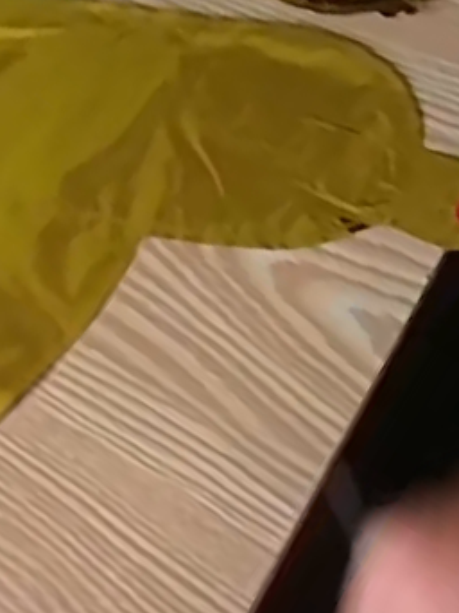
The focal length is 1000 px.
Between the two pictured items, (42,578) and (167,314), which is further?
(167,314)

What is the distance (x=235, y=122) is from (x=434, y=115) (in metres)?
0.080

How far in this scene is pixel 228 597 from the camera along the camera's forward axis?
1.051ft

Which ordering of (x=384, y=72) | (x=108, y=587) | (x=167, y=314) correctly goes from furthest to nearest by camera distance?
(x=384, y=72)
(x=167, y=314)
(x=108, y=587)

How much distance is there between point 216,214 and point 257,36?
0.288 feet

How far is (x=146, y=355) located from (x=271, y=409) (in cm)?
4.8

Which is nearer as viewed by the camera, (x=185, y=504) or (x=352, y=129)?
(x=185, y=504)

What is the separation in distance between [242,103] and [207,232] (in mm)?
59

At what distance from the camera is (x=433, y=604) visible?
0.198m

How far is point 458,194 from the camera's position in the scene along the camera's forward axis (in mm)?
373

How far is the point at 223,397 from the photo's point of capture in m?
0.348

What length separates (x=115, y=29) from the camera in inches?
16.51

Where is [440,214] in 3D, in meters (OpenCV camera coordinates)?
(0.078, -0.034, 0.372)

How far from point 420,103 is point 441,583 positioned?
0.797ft

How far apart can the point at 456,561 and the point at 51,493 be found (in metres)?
0.170

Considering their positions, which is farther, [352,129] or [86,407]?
[352,129]

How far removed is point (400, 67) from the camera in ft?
1.333

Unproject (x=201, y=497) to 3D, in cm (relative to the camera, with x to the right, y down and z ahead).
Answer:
(-0.9, 6.0, 33.4)

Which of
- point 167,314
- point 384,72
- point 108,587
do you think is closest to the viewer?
point 108,587

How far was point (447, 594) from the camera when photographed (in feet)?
0.649

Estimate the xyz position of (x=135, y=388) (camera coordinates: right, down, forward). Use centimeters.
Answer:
(-3.2, 2.7, 35.2)

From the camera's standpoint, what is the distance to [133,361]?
35.6 centimetres

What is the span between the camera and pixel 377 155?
385 millimetres
